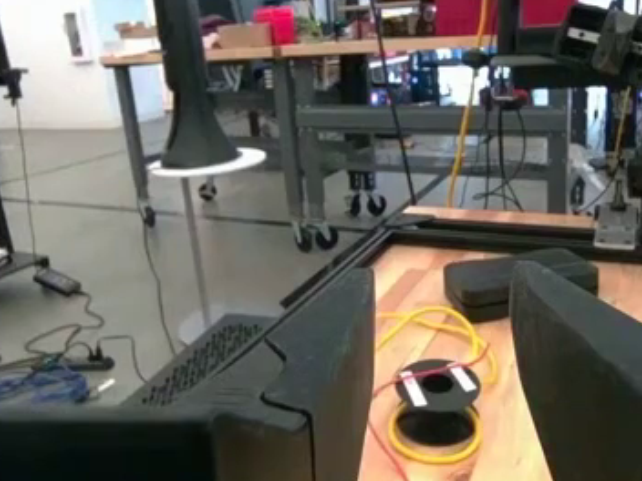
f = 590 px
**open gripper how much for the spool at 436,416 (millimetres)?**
54 millimetres

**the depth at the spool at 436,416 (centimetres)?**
44.0 centimetres, roughly.

